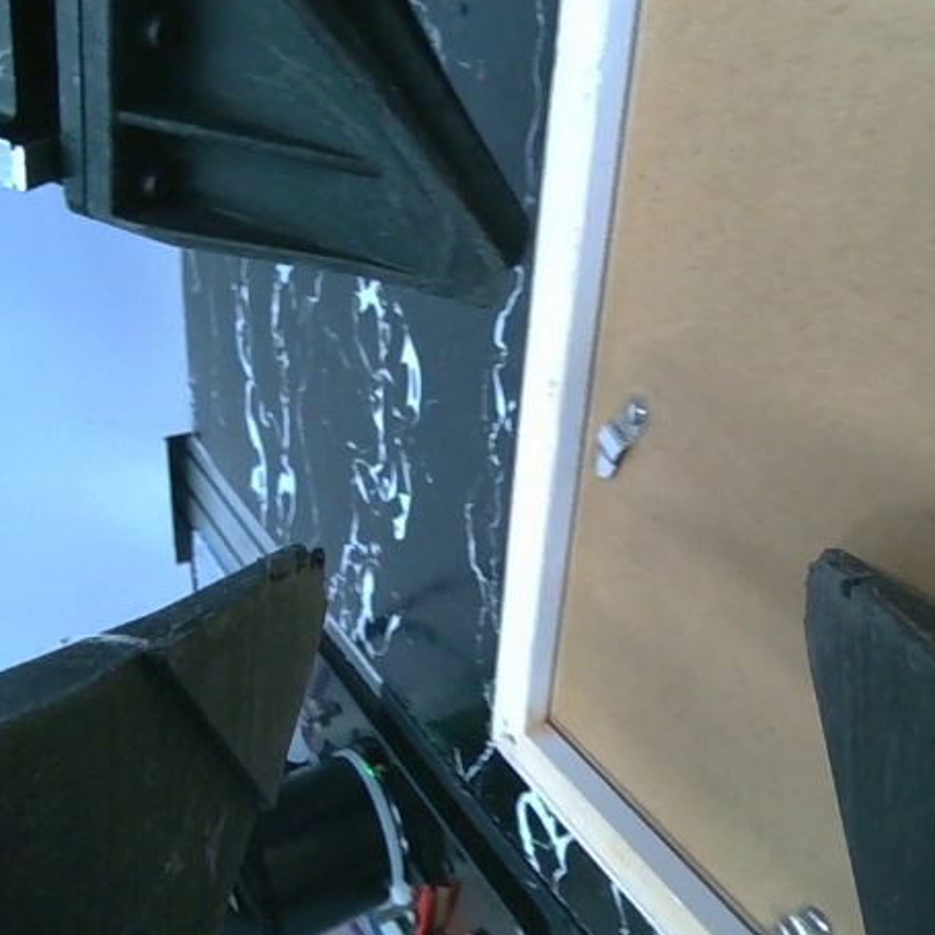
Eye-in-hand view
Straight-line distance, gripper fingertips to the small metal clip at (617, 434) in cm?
Close to 5.4 cm.
